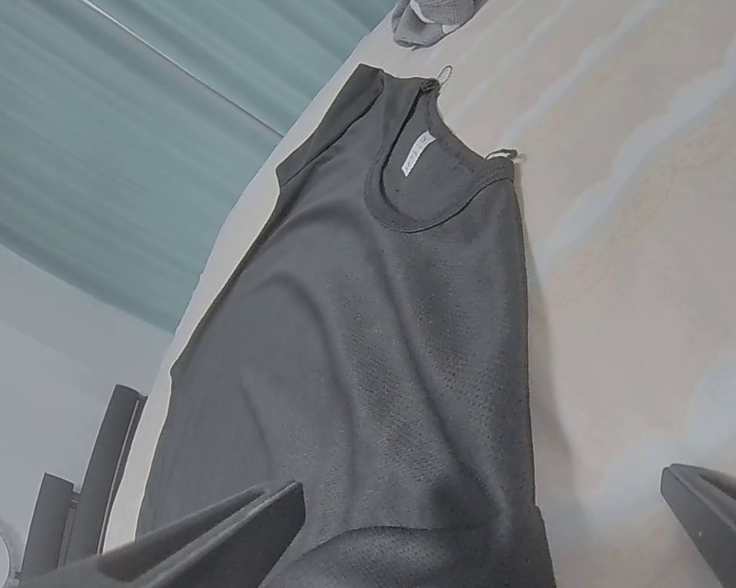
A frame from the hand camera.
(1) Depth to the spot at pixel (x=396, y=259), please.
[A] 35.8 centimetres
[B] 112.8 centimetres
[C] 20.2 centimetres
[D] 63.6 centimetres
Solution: C
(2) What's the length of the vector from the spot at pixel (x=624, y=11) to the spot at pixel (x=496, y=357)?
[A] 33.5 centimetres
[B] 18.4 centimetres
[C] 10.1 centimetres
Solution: B
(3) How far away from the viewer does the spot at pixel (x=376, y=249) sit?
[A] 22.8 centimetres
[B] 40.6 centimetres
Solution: A
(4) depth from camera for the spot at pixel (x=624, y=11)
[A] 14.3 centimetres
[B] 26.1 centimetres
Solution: A
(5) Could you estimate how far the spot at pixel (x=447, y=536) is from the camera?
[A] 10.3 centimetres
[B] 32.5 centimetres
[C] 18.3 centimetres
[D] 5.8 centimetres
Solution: A
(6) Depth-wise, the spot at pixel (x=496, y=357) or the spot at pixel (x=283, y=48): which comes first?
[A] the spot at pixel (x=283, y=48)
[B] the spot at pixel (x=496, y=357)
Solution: B
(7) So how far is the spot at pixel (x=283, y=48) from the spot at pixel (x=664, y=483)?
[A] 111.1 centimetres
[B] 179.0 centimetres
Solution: B
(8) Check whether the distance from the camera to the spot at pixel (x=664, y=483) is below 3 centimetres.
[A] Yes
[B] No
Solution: B
